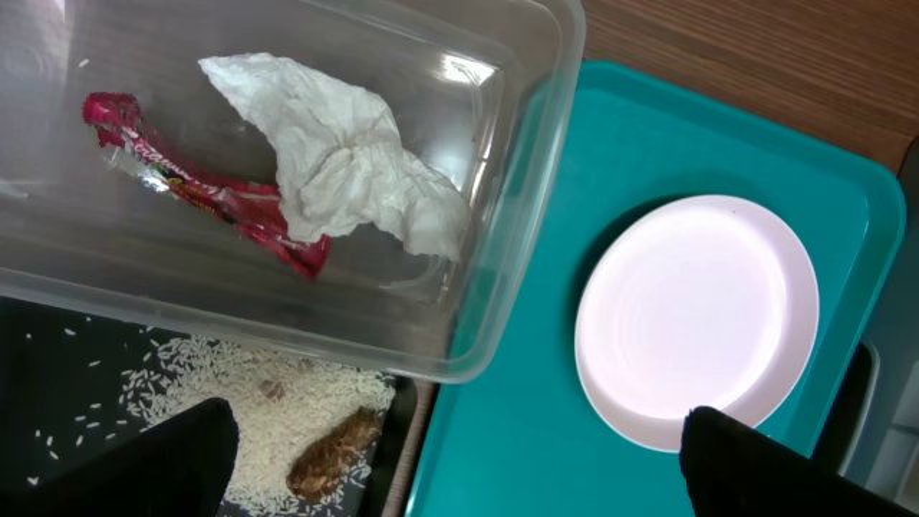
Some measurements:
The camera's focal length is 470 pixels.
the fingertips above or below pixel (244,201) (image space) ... below
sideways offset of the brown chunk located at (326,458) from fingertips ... 3.4 in left
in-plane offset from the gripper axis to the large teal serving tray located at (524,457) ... 1.9 in right / 8.3 in down
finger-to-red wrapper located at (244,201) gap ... 8.3 in
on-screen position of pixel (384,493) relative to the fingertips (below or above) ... below
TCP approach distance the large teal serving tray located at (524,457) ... 6.9 in
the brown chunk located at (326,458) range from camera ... 11.9 in
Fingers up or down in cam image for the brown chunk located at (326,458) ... down
